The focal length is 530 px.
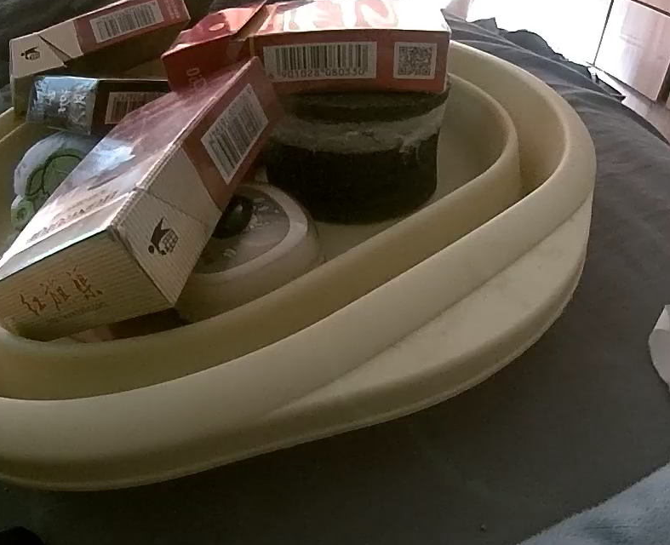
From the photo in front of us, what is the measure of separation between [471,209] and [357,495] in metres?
0.08

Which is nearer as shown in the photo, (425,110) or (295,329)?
(295,329)

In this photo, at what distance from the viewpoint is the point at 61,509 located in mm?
115

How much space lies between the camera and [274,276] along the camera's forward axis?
0.13 meters

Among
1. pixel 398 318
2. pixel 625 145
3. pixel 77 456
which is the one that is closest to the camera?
pixel 77 456

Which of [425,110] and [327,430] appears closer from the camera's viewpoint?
[327,430]

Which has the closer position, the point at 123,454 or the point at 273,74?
the point at 123,454

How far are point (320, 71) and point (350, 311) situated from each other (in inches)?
3.34

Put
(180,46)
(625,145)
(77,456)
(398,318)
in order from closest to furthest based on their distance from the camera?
(77,456), (398,318), (180,46), (625,145)

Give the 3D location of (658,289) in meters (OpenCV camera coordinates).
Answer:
(0.119, 0.000, 0.172)

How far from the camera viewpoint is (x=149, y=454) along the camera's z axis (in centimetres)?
9.0

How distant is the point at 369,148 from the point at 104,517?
0.425ft

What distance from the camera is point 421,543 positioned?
0.11m

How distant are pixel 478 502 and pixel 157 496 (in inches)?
3.15

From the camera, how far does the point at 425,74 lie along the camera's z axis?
0.515ft

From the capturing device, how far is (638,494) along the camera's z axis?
111mm

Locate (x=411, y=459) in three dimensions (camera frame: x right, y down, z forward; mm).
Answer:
(19, 47, 126)

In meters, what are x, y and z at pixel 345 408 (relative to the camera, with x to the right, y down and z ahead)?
(0.002, 0.027, 0.104)

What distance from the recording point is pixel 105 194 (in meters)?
0.10

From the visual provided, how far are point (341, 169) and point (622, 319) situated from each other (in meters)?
0.11

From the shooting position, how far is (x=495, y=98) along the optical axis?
203 millimetres

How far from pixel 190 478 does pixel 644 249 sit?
187 mm

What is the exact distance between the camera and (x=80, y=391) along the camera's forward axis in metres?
0.10
